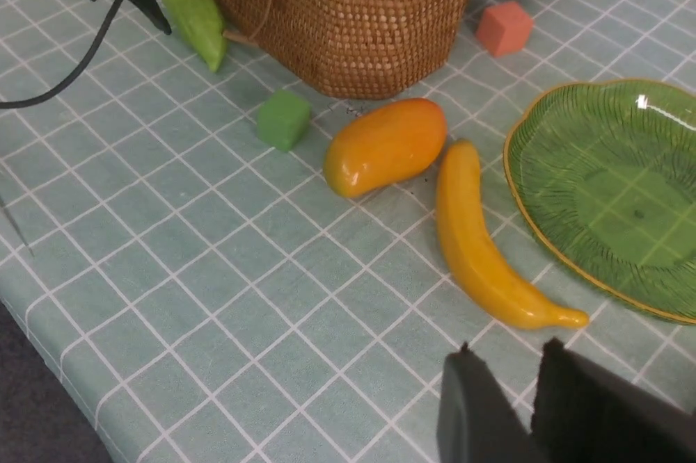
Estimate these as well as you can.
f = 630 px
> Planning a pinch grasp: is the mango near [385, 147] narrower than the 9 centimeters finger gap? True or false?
True.
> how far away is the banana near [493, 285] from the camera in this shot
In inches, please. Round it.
18
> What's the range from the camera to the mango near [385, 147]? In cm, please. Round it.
51
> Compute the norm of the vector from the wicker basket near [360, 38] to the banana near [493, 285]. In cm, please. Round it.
24
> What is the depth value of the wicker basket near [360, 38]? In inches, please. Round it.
21
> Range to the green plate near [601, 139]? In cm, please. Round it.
58
